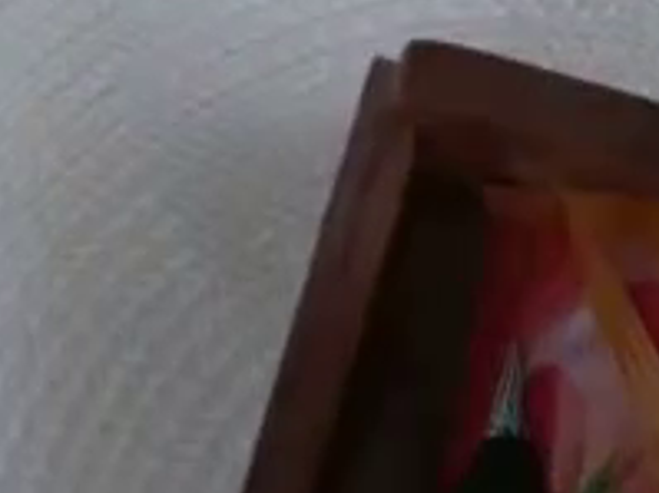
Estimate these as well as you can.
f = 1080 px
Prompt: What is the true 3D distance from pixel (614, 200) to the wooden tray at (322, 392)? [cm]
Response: 3.9 cm.

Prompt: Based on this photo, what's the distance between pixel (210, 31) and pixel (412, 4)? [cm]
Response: 3.3 cm.

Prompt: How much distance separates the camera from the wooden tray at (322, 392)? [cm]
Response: 12.2 cm.

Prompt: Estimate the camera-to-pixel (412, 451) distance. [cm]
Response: 11.9 cm.

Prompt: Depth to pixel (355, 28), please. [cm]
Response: 17.8 cm.

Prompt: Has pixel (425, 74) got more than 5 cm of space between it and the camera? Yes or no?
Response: Yes.

